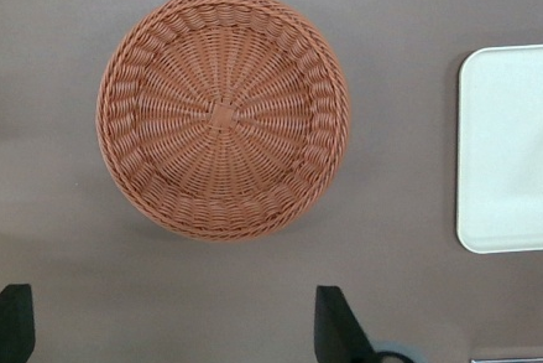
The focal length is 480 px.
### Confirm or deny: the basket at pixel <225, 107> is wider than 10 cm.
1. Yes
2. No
1

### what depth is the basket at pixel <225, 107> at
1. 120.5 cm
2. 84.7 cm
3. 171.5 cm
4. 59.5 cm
4

